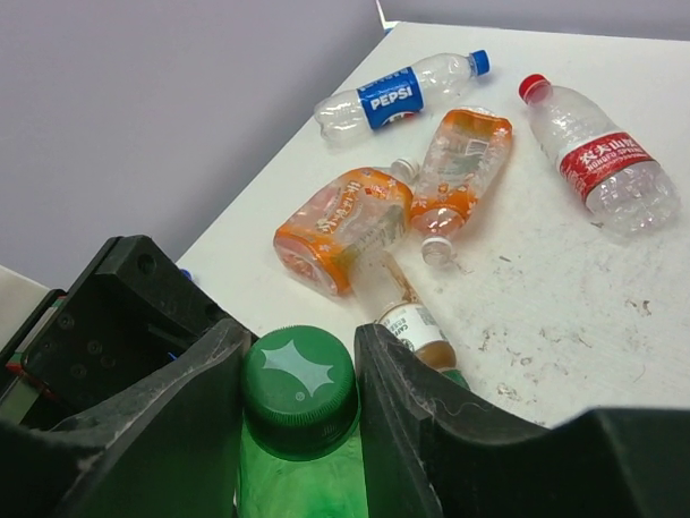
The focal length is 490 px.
### A person stands opposite the camera, facing it. Is 'reach right from the blue cap at column 479, row 57' the right advice for getting the bottle at column 620, row 181?
no

### If the left and right halves of the photo were swapped, would the bottle at column 620, row 181 end up in the left half?
yes

### Drag the blue cap at column 479, row 57 horizontally toward the nearest side edge of the frame. Which of its sides is at the front, right or left?
right

